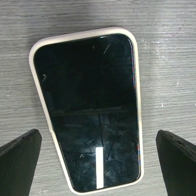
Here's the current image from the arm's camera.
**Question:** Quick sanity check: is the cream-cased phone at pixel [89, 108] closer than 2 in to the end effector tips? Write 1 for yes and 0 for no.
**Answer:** 1

